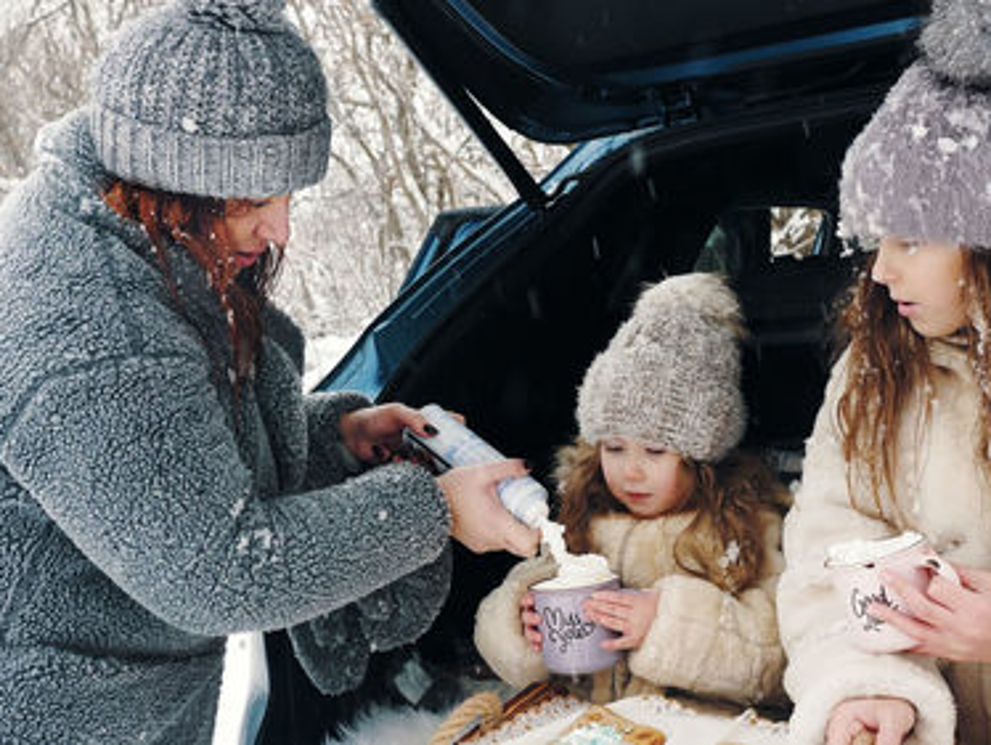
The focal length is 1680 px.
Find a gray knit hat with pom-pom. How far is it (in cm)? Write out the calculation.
Location: (671, 372)
Endpoints: (634, 438), (722, 279)
Span in the image = sqrt((722 - 634)**2 + (438 - 279)**2) = 182 px
Real span ~ 22.9 cm
Depth = focal length * real span / span in the image = 1680 * 22.9 / 182 = 211.4 cm
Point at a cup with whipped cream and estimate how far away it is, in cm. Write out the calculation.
Location: (568, 611)
Endpoints: (560, 526), (578, 674)
Span in the image = sqrt((578 - 560)**2 + (674 - 526)**2) = 149 px
Real span ~ 16.7 cm
Depth = focal length * real span / span in the image = 1680 * 16.7 / 149 = 188.3 cm
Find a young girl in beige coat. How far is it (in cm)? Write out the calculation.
Location: (661, 513)
Endpoints: (645, 693), (682, 279)
Span in the image = sqrt((682 - 645)**2 + (693 - 279)**2) = 416 px
Real span ~ 52.0 cm
Depth = focal length * real span / span in the image = 1680 * 52.0 / 416 = 210.0 cm
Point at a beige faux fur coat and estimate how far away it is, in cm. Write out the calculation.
Location: (679, 629)
Endpoints: (480, 608), (775, 627)
Span in the image = sqrt((775 - 480)**2 + (627 - 608)**2) = 296 px
Real span ~ 34.7 cm
Depth = focal length * real span / span in the image = 1680 * 34.7 / 296 = 196.9 cm
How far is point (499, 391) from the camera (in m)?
2.333
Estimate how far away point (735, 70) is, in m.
2.219
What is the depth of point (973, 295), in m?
1.632
